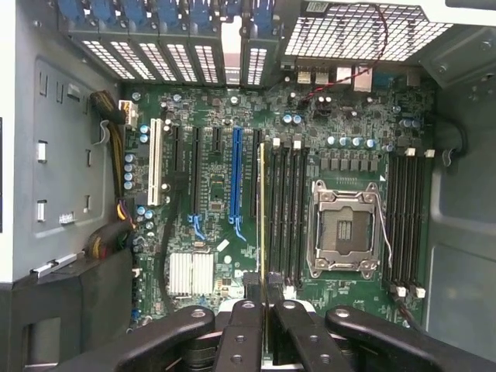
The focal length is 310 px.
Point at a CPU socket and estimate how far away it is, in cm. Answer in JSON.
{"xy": [343, 240], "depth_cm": 31.9}
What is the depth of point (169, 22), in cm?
19.9
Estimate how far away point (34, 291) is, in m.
0.179
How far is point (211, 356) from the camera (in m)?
0.096
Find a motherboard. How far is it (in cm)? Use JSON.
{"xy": [297, 186], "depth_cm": 31.7}
